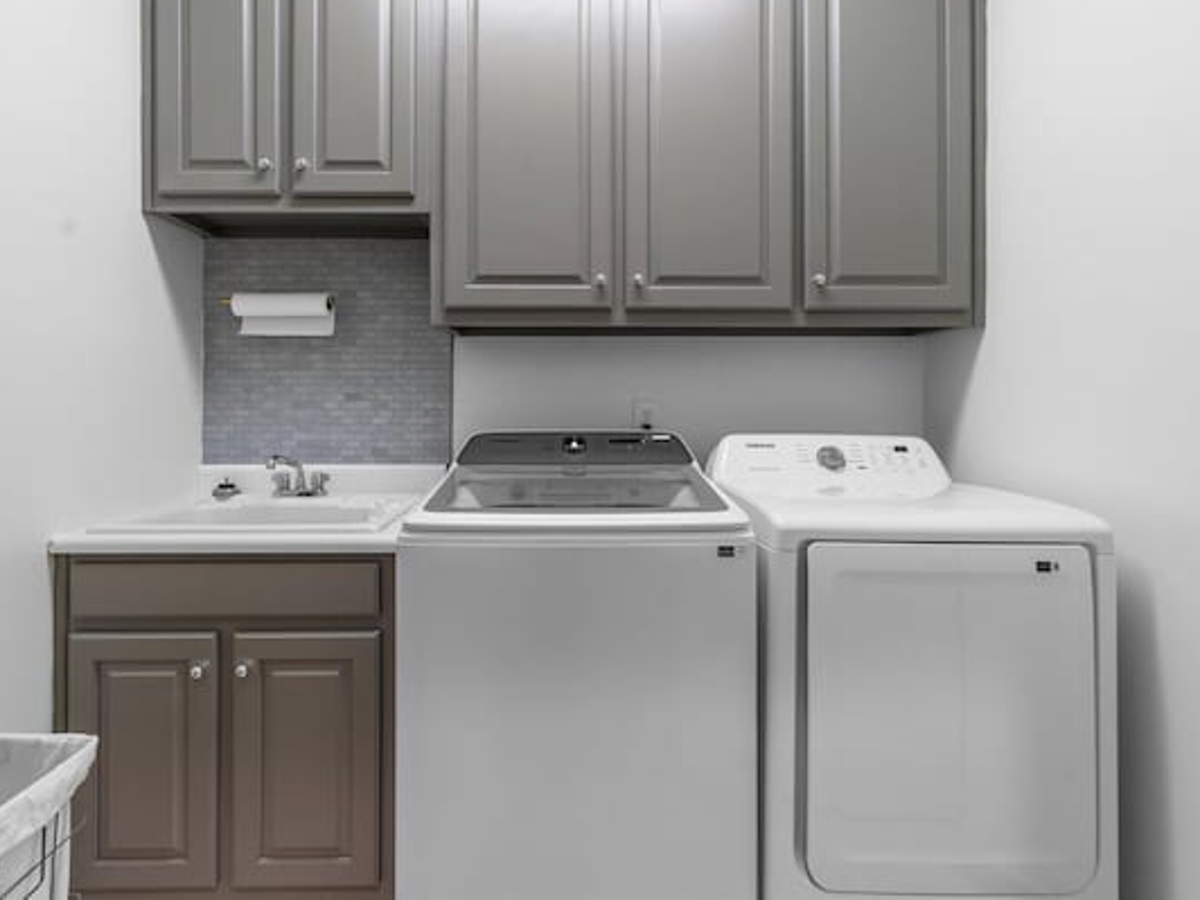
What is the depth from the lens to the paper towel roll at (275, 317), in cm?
202.3
